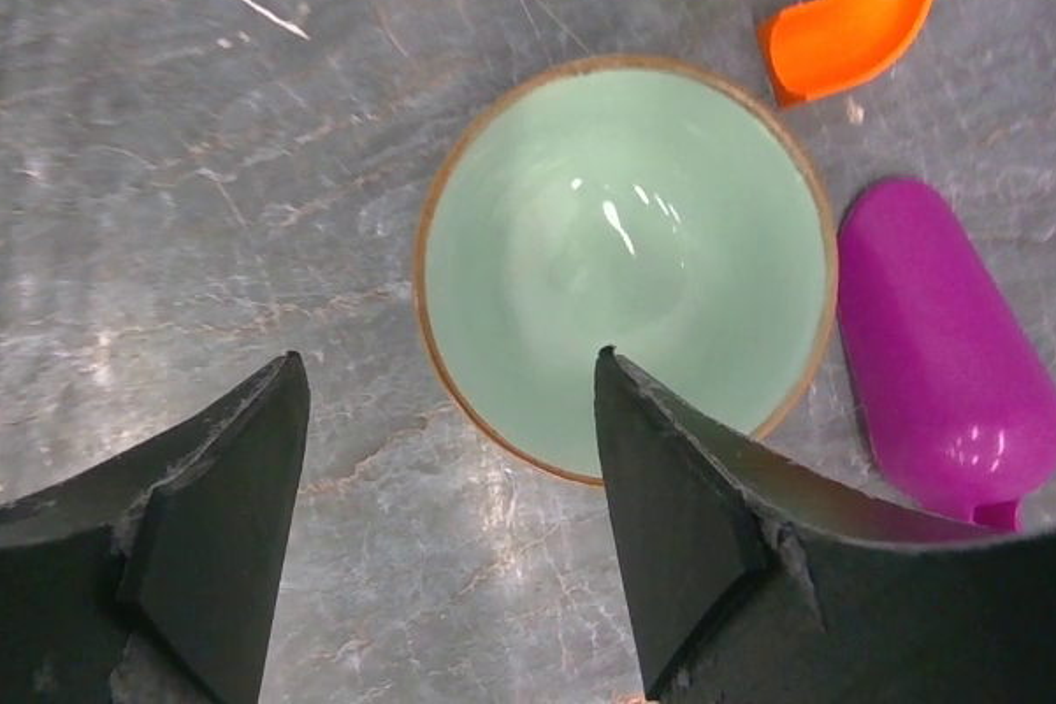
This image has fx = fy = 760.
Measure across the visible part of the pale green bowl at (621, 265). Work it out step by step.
True size ≈ 11.9 cm
Opposite edges: (419, 321), (826, 203)
Size in the image = √((826 - 419)² + (321 - 203)²) = 424 px
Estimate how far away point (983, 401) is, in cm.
24.9
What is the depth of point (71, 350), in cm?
25.8
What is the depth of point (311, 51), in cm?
26.2
